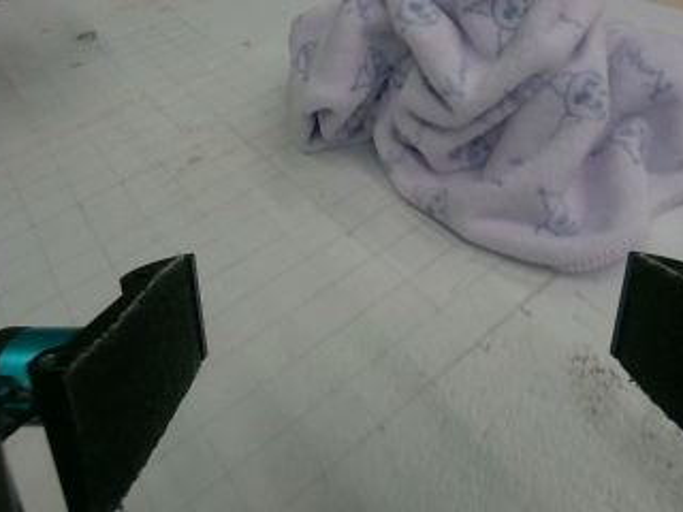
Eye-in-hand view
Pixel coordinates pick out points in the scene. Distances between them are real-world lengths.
### distance the point at (395, 348) and the point at (327, 372)
Roughly is fine.
Approximately 3 centimetres

### Depth reading at the point at (376, 214)? Roughly is fine.
Approximately 22 centimetres

### From the camera, how far is the point at (340, 129)? Roughly is fine.
Approximately 25 centimetres

